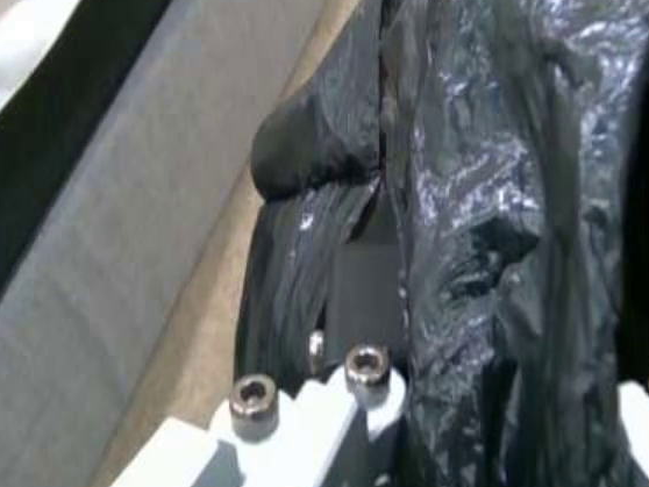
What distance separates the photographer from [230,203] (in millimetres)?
680

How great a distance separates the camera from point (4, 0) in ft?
1.11

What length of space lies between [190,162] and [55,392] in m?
0.21

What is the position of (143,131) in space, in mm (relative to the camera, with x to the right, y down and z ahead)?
(-162, -76, 527)

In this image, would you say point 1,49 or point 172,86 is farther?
point 172,86

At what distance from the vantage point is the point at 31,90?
41.8cm

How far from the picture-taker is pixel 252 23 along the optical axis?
672 mm

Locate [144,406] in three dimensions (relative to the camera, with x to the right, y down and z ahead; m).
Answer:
(-0.171, 0.117, 0.563)

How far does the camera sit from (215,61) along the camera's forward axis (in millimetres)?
614

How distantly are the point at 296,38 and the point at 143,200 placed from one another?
1.041ft

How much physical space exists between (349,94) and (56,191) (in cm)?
37.3

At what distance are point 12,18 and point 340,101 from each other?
0.28 meters

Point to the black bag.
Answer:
[530, 166]

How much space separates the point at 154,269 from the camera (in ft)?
1.85

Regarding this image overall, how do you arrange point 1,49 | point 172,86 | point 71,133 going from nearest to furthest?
point 1,49
point 71,133
point 172,86

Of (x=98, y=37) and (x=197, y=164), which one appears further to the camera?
(x=197, y=164)

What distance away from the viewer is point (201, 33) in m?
0.59

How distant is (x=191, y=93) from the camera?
1.916 feet
